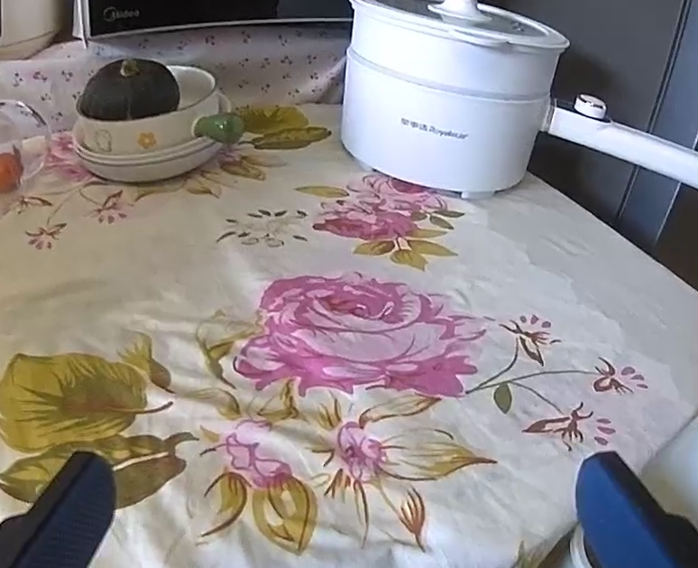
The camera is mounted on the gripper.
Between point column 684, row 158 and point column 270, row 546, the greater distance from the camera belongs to point column 684, row 158.
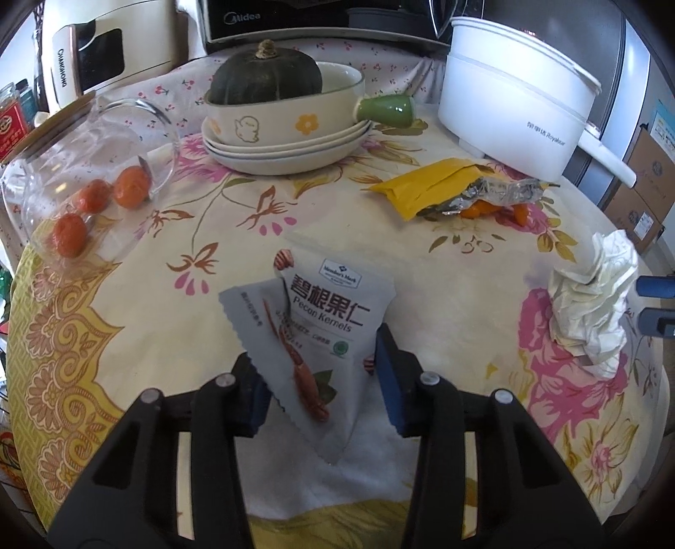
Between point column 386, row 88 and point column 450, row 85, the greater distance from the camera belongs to point column 386, row 88.
